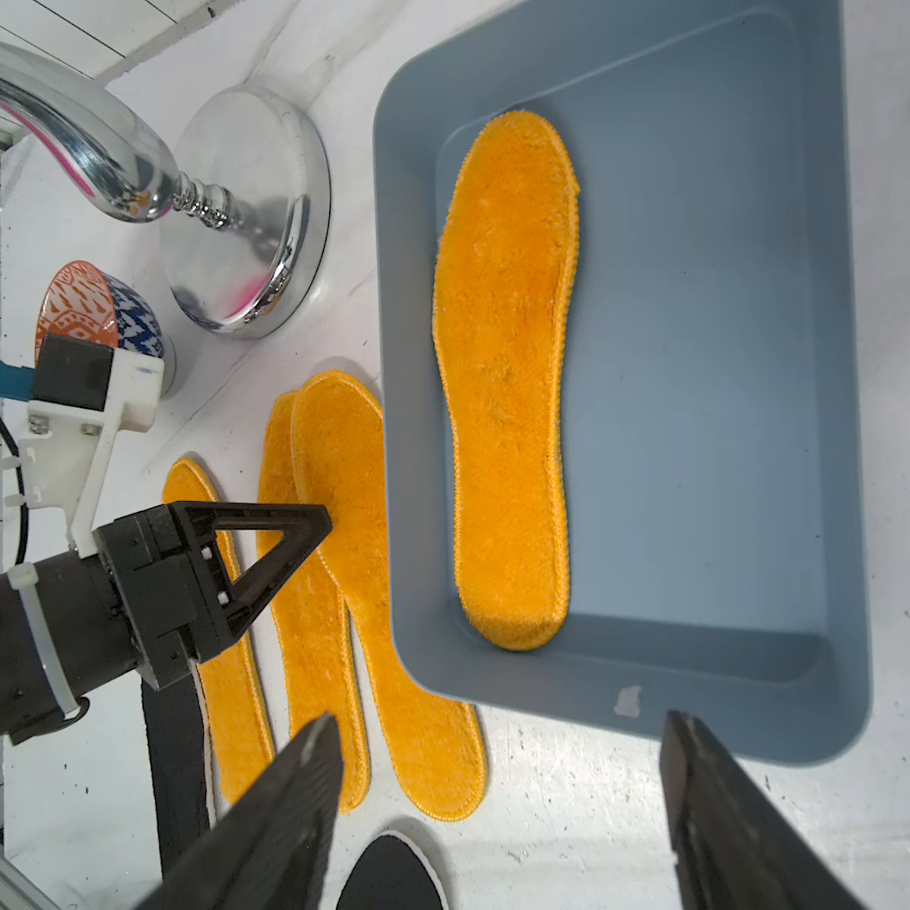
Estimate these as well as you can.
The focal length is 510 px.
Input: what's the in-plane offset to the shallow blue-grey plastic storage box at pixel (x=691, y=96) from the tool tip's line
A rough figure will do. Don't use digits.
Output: Seventy-seven millimetres right and one hundred eighteen millimetres up
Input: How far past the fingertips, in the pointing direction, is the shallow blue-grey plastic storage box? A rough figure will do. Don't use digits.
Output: One hundred ninety millimetres
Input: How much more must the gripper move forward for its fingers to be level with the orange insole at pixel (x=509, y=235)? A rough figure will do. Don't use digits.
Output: One hundred ninety-three millimetres
